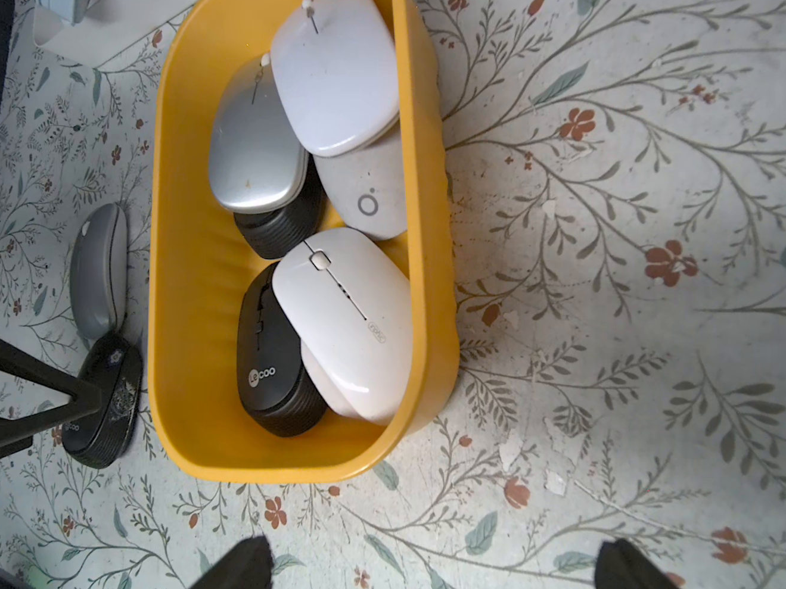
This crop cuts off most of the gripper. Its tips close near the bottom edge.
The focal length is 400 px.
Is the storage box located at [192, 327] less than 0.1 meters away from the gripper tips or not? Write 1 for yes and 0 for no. 0
